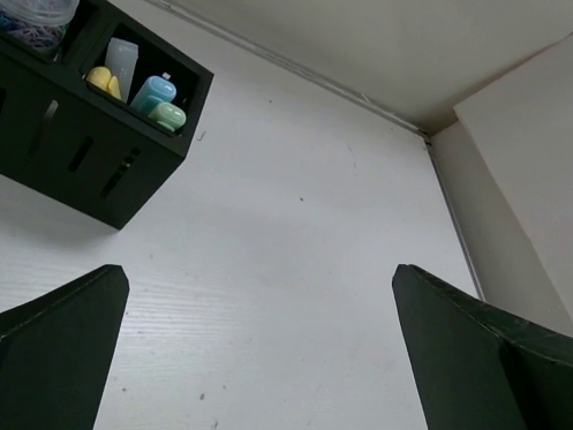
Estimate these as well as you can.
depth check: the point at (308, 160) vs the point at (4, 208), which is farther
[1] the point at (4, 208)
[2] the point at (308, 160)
2

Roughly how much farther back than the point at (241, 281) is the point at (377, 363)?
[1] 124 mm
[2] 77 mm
2

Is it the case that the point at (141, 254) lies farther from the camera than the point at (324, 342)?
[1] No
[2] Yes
1

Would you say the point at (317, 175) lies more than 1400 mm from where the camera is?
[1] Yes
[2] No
2

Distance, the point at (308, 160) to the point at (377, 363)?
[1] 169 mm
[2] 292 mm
2

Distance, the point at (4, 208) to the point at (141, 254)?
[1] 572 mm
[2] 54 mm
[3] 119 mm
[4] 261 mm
3

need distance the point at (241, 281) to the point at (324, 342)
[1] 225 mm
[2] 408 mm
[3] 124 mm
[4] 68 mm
3

